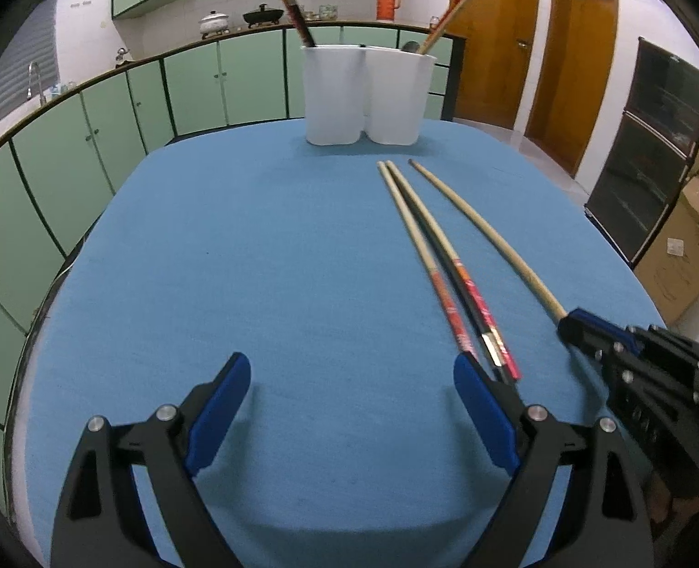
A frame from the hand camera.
### What distance separates pixel (x=326, y=373) from the camera?
13.4 cm

### I'm trying to tell which is farther from the camera, pixel (x=435, y=103) or pixel (x=558, y=262).
pixel (x=435, y=103)

### Is pixel (x=457, y=233) or pixel (x=416, y=358) the nearer one?
pixel (x=416, y=358)

### In three-dimensional space, how far apart are pixel (x=435, y=103) and pixel (x=416, y=358)?
210.9 cm

### Distance of pixel (x=290, y=456) from the lens?
10.6 cm

### Pixel (x=293, y=462) is how far from the camera?
10.4 cm

